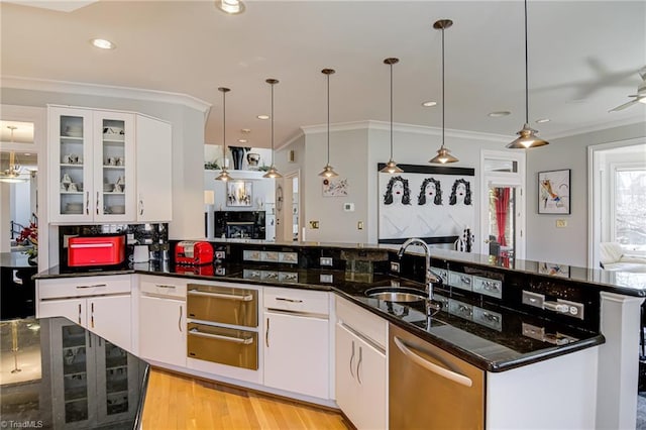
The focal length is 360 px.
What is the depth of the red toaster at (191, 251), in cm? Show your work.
Opposite edges: (174, 253), (214, 253)
True span ~ 37.6 cm
Span in pixels = 214 - 174 = 40 px
Depth = focal length * true span / span in pixels = 360 * 37.6 / 40 = 338.4 cm
